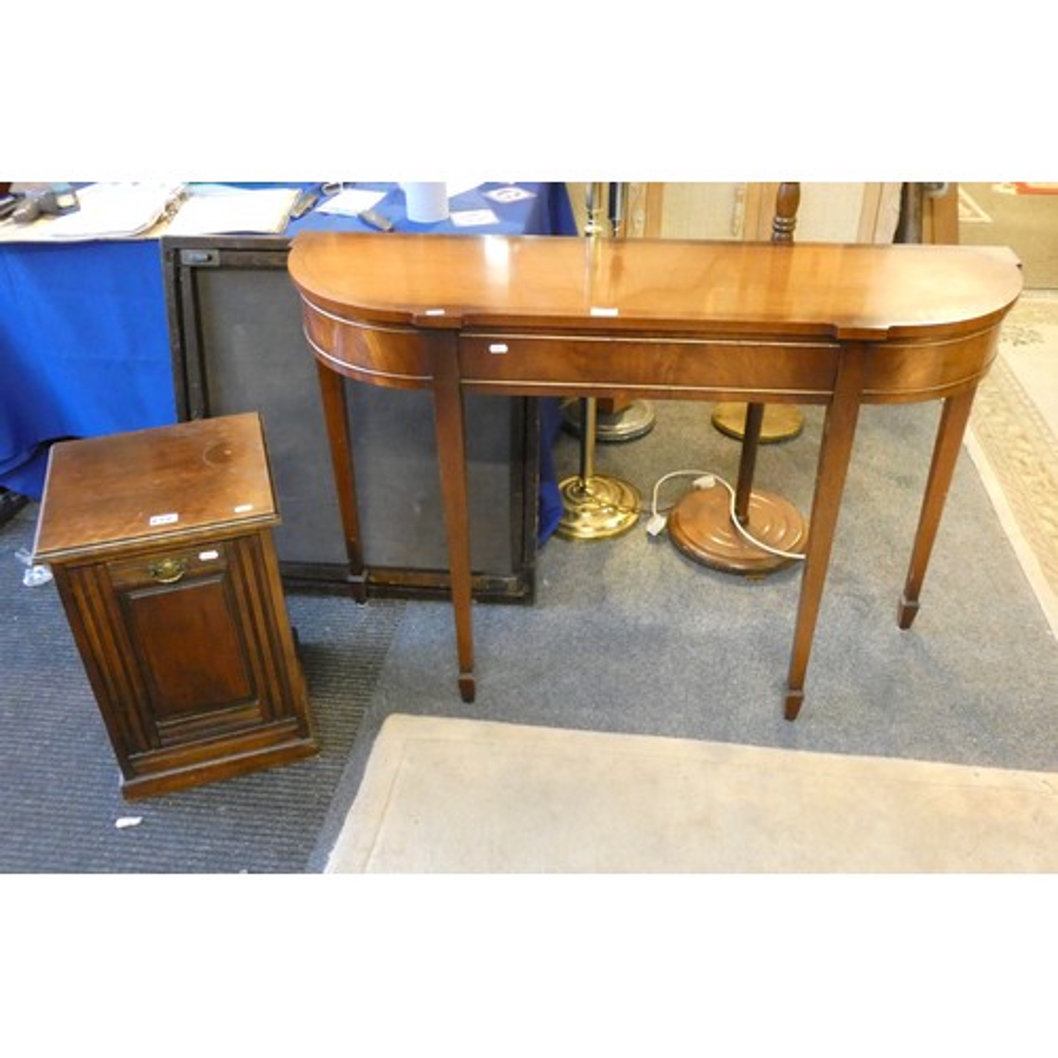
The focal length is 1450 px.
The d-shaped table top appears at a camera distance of 8.6 feet.
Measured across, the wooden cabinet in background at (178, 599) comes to 1.3 feet.
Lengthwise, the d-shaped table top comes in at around 4.3 feet.
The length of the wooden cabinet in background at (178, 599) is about 2.2 feet.
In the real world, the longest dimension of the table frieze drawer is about 2.2 feet.
